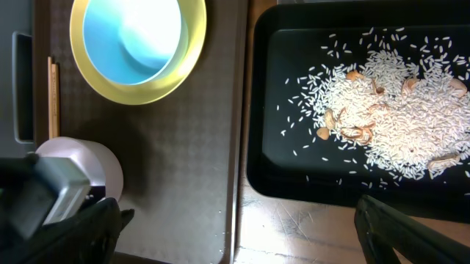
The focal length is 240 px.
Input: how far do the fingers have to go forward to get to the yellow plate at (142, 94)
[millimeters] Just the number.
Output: 216
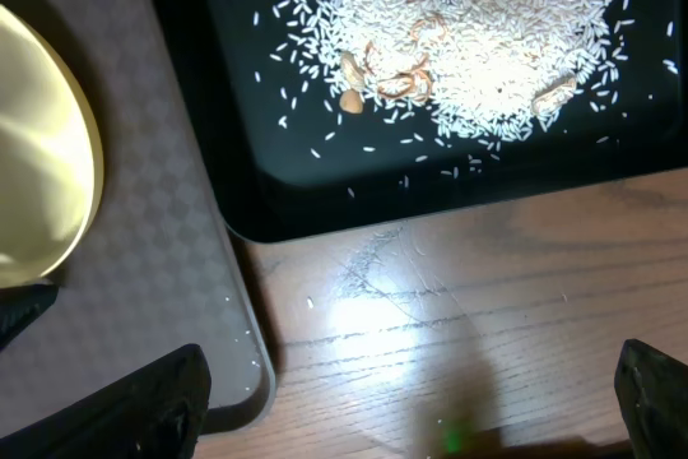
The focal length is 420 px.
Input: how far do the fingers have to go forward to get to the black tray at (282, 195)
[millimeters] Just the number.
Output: 170
